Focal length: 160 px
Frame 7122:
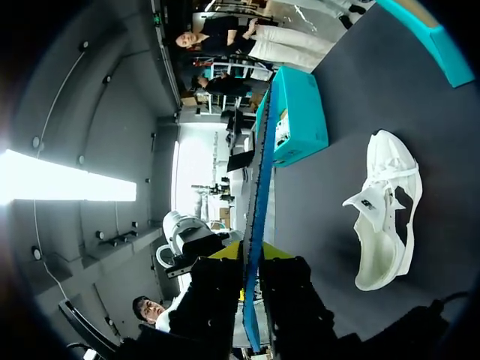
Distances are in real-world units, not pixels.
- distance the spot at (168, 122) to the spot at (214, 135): 5.6 feet
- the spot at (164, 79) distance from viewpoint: 9.6 feet
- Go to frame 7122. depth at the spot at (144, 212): 12.5 feet
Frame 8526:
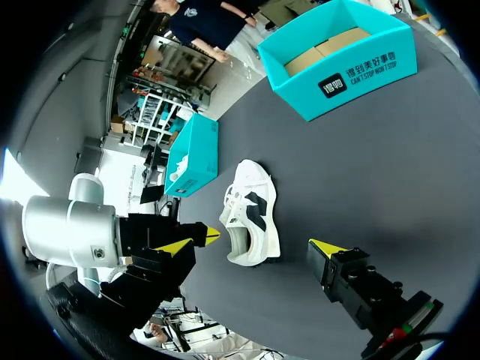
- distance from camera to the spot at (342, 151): 1.0 feet
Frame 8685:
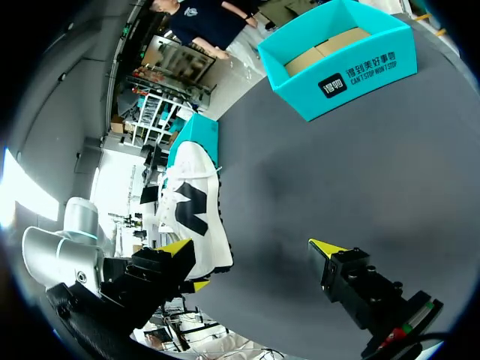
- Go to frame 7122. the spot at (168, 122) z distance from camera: 14.3 feet
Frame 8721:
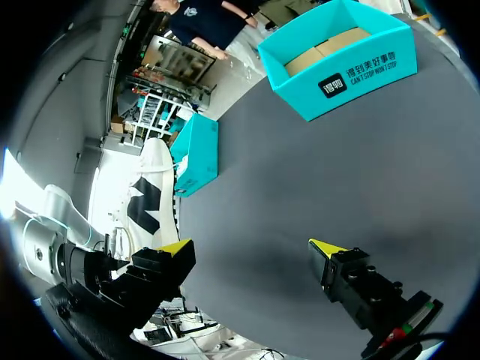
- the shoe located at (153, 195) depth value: 0.7 feet
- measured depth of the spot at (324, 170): 1.0 feet
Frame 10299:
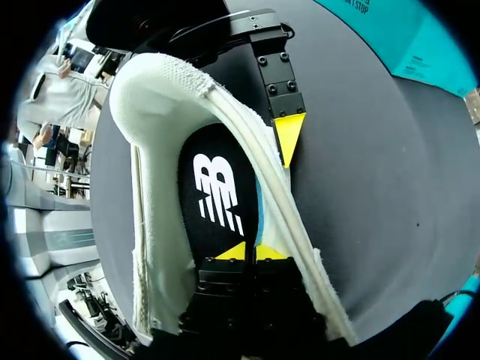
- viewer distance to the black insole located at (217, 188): 0.3 feet
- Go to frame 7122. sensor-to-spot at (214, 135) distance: 14.5 feet
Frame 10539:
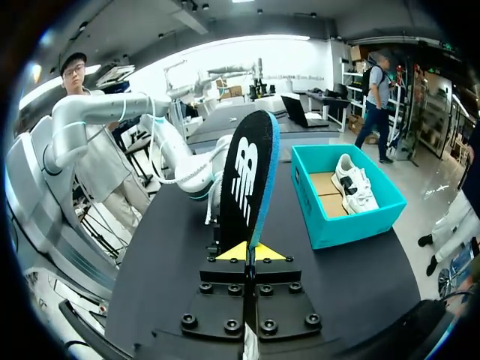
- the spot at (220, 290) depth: 0.2 feet
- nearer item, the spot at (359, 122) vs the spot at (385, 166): the spot at (385, 166)
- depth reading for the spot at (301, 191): 1.7 feet
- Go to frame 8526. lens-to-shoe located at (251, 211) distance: 1.2 feet
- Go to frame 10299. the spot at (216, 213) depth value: 0.3 feet
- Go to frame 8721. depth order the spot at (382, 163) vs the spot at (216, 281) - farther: the spot at (216, 281)
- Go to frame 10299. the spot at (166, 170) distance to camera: 0.3 feet
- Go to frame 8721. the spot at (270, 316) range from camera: 1.1 feet
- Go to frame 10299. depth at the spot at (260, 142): 0.2 feet
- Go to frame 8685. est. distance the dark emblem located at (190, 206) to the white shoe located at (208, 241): 0.2 feet
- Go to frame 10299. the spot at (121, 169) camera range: 0.6 feet
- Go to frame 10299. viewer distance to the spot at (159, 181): 0.3 feet
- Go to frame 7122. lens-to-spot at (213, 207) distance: 14.1 feet
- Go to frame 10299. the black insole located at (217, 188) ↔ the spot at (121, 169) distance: 0.7 feet
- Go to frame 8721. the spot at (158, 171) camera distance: 0.8 feet
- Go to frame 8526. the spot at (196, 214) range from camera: 2.4 feet
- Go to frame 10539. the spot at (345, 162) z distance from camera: 1.7 feet
